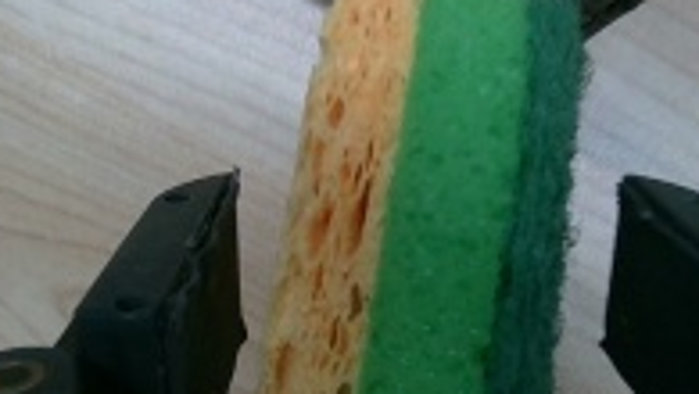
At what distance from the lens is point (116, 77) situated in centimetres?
17.1

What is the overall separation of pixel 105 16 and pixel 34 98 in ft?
0.079

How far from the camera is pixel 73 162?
0.561ft

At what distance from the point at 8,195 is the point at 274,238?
59 millimetres

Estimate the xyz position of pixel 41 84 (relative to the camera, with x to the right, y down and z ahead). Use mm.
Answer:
(-68, -25, 171)

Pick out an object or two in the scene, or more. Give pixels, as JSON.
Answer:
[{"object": "sponge", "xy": [417, 306]}]

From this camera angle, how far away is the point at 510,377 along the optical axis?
0.084m

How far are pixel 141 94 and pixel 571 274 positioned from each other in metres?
0.102

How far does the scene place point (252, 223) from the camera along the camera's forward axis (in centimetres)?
17.0

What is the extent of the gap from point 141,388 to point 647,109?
13.2 cm

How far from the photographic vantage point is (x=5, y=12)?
0.171m

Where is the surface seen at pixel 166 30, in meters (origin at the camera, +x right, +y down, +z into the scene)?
(-0.040, -0.037, 0.171)

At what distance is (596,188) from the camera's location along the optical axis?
6.63 inches

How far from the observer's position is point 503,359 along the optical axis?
84 millimetres

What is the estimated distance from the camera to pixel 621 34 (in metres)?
0.167
